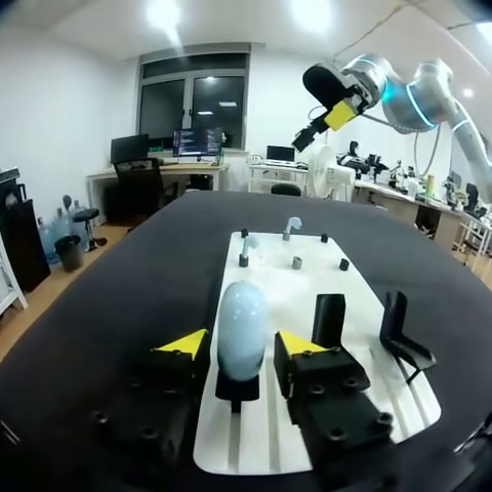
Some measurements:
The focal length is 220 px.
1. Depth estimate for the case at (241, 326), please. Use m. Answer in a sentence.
From where the picture was taken, the case at (241, 326) is about 0.093 metres away.
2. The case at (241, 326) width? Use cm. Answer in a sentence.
The case at (241, 326) is roughly 2.4 centimetres across.
